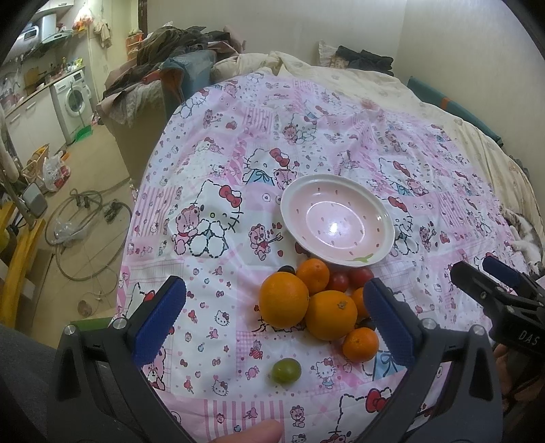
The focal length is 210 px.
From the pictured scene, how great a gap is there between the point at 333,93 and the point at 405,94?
24.79 inches

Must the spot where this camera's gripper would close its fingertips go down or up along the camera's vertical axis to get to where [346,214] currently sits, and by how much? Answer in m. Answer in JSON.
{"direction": "up", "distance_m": 0.042}

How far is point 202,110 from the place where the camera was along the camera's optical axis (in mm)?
437

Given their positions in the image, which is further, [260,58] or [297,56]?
[297,56]

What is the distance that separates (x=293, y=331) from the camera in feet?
0.722

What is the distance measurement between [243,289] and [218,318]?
48mm

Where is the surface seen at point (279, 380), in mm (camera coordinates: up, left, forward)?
(-161, -6, 165)

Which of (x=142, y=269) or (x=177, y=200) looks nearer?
(x=142, y=269)

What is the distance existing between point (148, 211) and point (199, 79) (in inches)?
15.57

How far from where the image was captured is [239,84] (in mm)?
544

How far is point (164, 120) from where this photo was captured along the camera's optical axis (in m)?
0.614

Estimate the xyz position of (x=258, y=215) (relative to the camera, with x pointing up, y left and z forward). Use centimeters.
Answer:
(0.6, 2.3, 31.5)

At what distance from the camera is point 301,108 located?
56.6 centimetres

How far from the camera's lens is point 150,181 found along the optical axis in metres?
0.347

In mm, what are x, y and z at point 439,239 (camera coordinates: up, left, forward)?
(-42, -343, 335)

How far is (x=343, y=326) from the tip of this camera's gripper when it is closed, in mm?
128

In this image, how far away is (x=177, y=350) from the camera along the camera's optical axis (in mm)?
177

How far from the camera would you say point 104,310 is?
61.2 centimetres

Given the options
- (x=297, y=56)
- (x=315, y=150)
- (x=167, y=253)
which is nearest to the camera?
(x=167, y=253)

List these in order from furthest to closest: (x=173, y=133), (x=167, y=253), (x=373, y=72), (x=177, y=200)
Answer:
(x=373, y=72), (x=173, y=133), (x=177, y=200), (x=167, y=253)

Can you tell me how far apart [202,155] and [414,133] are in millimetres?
740

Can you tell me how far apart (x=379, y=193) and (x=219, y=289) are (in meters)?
0.350

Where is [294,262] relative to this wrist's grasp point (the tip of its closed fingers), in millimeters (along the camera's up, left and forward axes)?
(-25, -29, 154)

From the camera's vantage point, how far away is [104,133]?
1.462 metres

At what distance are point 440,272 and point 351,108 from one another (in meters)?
0.669

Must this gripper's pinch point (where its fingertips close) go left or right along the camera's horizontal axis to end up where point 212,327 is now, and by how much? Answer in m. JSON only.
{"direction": "left", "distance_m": 0.068}

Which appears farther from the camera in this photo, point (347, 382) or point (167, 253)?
point (167, 253)
